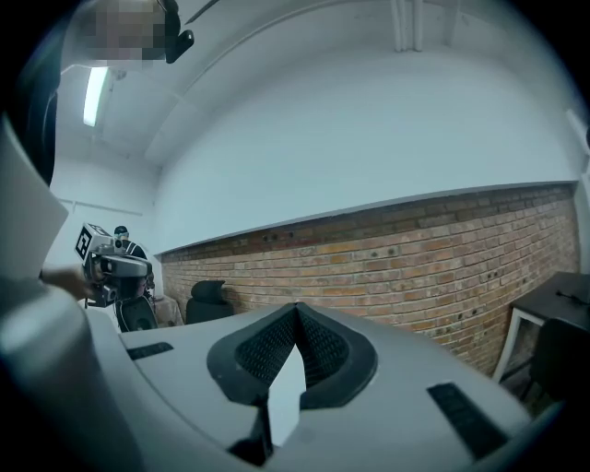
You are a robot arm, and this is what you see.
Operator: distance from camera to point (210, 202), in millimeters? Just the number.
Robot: 1008
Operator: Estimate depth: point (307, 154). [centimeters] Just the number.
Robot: 68.7
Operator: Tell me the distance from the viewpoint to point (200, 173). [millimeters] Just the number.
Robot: 1143
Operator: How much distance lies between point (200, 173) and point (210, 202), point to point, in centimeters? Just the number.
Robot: 44.3
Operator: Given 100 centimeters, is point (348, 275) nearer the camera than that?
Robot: Yes
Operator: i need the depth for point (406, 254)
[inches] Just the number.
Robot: 23.0
